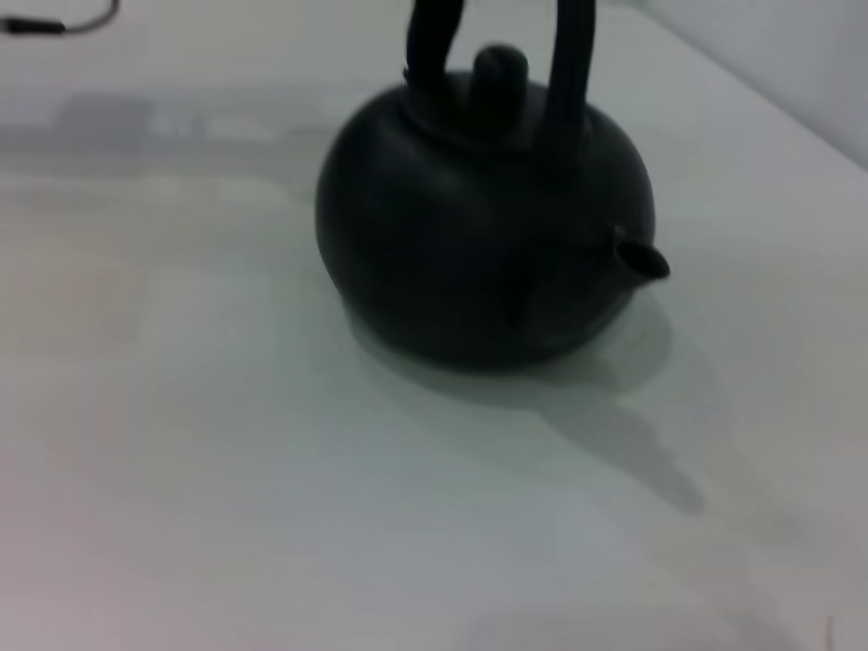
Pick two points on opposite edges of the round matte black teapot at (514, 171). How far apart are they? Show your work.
True size ≈ 11.7 cm
Edges: (318, 216), (632, 145)
Size in the image = √((632 - 318)² + (216 - 145)²) = 322 px
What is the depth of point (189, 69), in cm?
53.3
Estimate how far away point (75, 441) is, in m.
0.273
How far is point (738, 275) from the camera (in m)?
0.390
